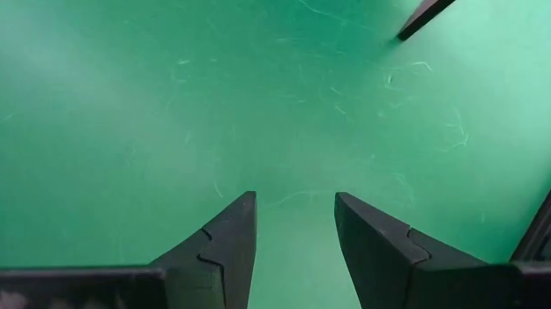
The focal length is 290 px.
pixel (518, 47) camera distance (inches): 13.2
line length pixel (534, 224) to pixel (200, 77) (inches): 15.8
pixel (461, 274) depth value (inches): 1.9
